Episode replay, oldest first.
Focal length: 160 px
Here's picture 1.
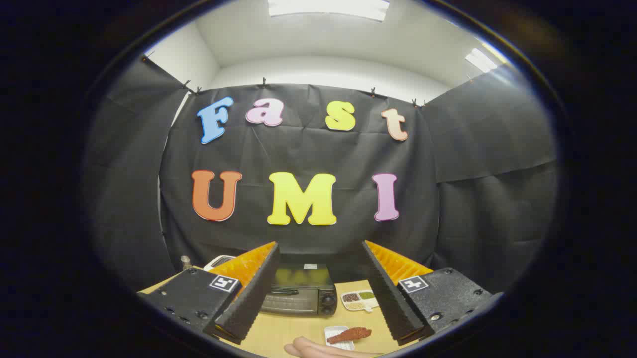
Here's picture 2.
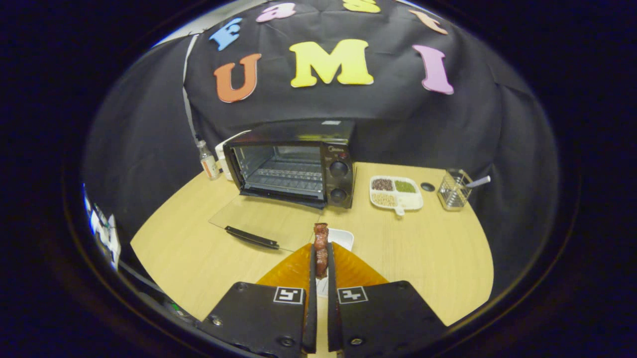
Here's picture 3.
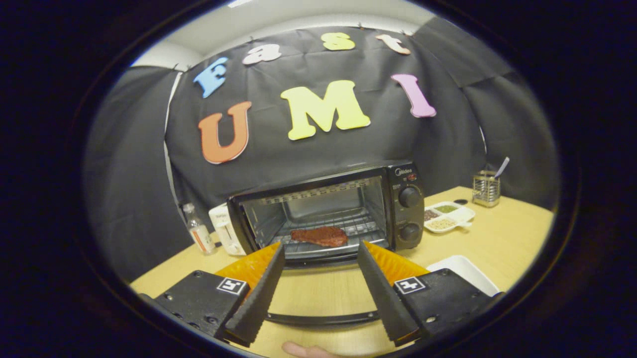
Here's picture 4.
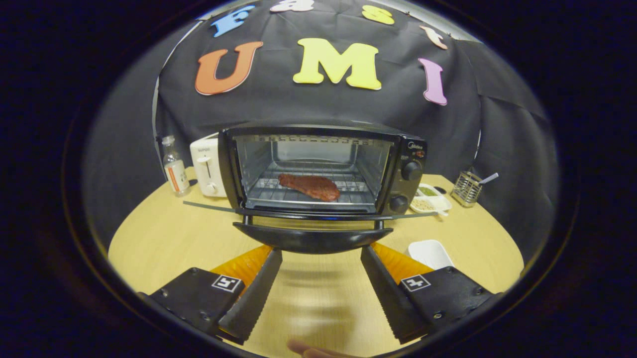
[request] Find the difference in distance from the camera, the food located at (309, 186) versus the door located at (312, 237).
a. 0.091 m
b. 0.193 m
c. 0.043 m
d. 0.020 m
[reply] b
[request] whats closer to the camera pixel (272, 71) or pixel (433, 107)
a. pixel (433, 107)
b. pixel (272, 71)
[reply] b
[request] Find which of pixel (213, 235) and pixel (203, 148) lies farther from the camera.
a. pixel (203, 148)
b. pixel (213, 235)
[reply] a
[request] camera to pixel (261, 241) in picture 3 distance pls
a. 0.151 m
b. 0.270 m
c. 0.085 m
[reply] b
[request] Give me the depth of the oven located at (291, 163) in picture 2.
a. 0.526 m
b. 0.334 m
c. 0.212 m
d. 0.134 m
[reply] a
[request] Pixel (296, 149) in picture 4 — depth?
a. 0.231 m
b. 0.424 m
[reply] b
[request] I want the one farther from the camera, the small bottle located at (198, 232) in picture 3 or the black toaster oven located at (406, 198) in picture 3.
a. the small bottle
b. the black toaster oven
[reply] a
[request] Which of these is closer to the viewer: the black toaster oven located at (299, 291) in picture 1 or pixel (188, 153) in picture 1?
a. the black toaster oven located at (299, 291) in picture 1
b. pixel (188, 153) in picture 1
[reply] a
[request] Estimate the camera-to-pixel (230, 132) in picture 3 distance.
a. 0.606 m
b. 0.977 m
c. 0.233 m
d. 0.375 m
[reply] a
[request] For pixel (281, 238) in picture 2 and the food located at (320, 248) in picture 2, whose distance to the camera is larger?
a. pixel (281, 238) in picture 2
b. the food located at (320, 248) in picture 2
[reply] a
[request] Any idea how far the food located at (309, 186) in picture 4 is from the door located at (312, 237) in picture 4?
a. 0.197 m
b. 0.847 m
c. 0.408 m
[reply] a
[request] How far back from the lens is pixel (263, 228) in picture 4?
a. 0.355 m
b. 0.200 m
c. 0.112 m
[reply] c
